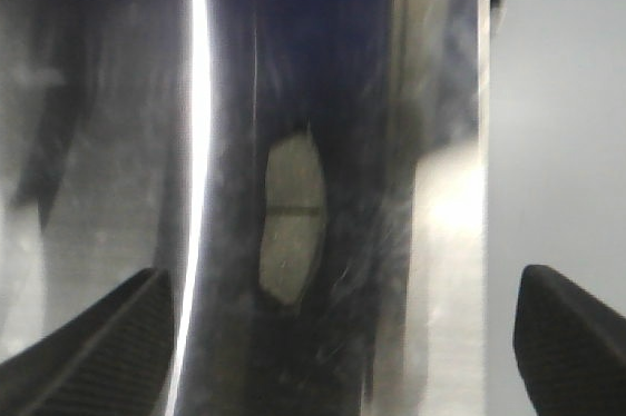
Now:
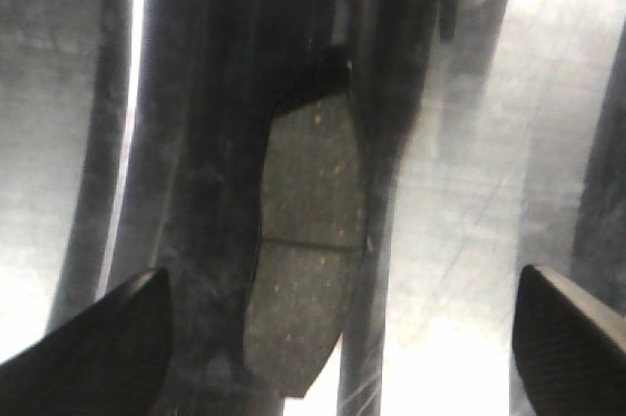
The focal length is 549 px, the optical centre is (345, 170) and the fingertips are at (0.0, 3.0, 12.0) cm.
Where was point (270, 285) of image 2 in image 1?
[271, 236]
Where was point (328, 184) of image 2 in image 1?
[300, 178]
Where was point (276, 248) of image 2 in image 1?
[274, 216]
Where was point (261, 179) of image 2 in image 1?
[265, 181]
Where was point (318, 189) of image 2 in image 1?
[295, 181]
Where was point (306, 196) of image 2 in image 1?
[289, 185]
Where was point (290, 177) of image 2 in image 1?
[280, 177]
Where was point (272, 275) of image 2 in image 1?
[272, 231]
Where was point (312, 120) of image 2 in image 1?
[290, 148]
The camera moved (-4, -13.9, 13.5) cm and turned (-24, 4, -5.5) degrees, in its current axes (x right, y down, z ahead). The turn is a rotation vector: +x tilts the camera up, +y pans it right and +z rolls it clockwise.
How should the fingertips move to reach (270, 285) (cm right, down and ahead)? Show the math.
Match in image 1: (271, 236)
Lens distortion: small
With the camera's turn undone = (271, 236) rotated by (24, -4, 5.5) degrees = (232, -10)
Parallax in y = -10 - 285 = -295 px
Pixels from centre = -10 - 170 = -180 px
Depth = (focal length · move down - pixels from centre · move ahead) / parallax = (549 · (-13.9) - (-180) · 13.5) / (-295) = (-7631.1 - (-2430)) / (-295) = -5201.1 / (-295) = 17.6 cm
Right of the camera = (x - centre x) · depth / focal length = (270 - 345) · 17.6 / 549 = -2.4 cm
Down from the camera = (y - centre y) · depth / focal length = (285 - 170) · 17.6 / 549 = 3.7 cm
From the fingertips = (right, down, depth) - fingertips = (-2.4, 3.7, 17.6) - (0.0, 3.0, 12.0) = (-2.4, 0.7, 5.6) cm
If I closed now, would that point be between the fingertips? no
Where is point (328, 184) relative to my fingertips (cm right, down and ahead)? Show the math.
Match in image 1: (300, 178)
Lens distortion: small
With the camera's turn undone = (300, 178) rotated by (24, -4, 5.5) degrees = (266, -73)
Parallax in y = -73 - 184 = -257 px
Pixels from centre = -73 - 170 = -243 px
Depth = (focal length · move down - pixels from centre · move ahead) / parallax = (549 · (-13.9) - (-243) · 13.5) / (-257) = (-7631.1 - (-3280.5)) / (-257) = -4350.6 / (-257) = 16.9 cm
Right of the camera = (x - centre x) · depth / focal length = (328 - 345) · 16.9 / 549 = -0.5 cm
Down from the camera = (y - centre y) · depth / focal length = (184 - 170) · 16.9 / 549 = 0.4 cm
From the fingertips = (right, down, depth) - fingertips = (-0.5, 0.4, 16.9) - (0.0, 3.0, 12.0) = (-0.5, -2.6, 4.9) cm
If I closed now, would that point be between the fingertips? no
